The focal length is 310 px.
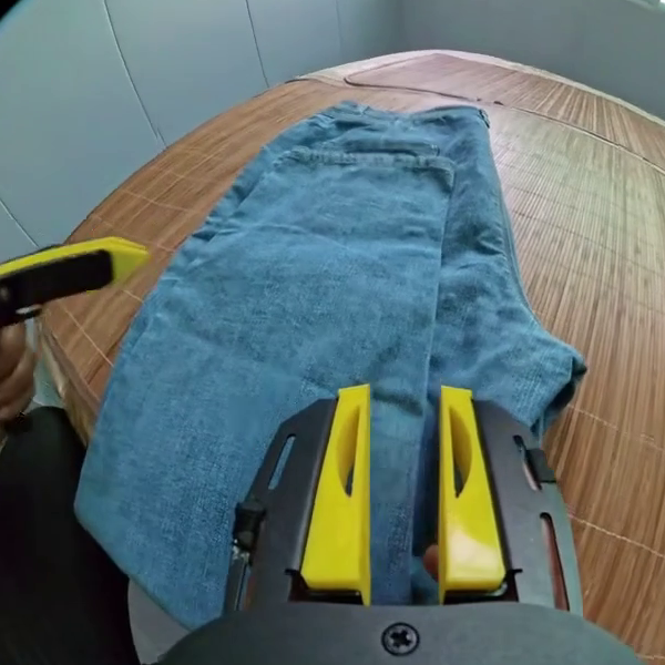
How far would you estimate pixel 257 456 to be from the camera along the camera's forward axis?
190mm

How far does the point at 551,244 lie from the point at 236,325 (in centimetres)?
30.7

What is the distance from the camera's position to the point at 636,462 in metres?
0.13

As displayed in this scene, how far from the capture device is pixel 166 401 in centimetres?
23.3

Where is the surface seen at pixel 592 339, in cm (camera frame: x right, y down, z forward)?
(20.6, -0.6, 19.2)

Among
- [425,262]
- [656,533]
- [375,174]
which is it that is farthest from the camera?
[375,174]

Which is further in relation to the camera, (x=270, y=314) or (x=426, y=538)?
(x=270, y=314)

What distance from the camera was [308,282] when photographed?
0.26 meters

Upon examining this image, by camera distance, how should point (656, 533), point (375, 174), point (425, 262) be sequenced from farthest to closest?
point (375, 174)
point (425, 262)
point (656, 533)

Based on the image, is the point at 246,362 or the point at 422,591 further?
the point at 246,362

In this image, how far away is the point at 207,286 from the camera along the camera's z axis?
0.974 ft

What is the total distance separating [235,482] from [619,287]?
0.37 m

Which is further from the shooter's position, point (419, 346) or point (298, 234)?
point (298, 234)

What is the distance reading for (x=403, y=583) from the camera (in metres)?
0.12

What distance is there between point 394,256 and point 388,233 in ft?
0.11

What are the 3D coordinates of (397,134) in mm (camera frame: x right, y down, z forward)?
(74, -283, 395)

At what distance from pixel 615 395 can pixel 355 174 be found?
1.136ft

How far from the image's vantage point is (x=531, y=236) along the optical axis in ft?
0.89

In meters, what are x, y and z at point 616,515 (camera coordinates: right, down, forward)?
(0.179, 0.109, 0.114)

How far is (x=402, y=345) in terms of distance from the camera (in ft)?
0.69

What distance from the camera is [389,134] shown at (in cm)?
39.7

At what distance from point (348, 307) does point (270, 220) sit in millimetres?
158

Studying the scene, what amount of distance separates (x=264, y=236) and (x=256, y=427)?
196mm
